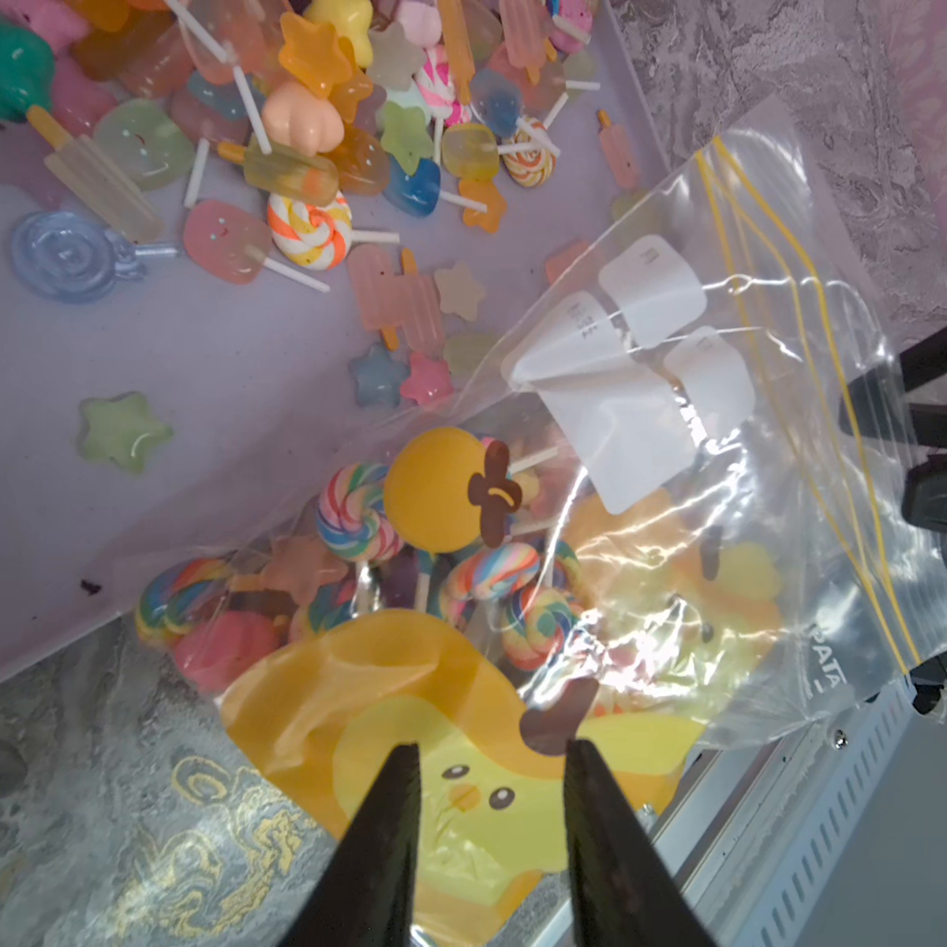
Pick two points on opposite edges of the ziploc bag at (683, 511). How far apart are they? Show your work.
Physical size ≈ 19.5 cm
Opposite edges: (306, 809), (889, 349)
Size in pixels = √((889 − 306)² + (809 − 349)²) = 743 px
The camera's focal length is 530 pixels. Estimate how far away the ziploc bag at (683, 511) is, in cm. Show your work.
Distance from the camera = focal length × physical size ÷ size in pixels = 530 × 19.5 ÷ 743 = 13.9 cm
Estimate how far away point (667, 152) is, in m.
0.288
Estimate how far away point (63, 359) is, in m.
0.142
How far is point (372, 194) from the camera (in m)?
0.185
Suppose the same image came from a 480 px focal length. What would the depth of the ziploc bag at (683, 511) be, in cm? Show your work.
Distance from the camera = focal length × physical size ÷ size in pixels = 480 × 19.5 ÷ 743 = 12.6 cm
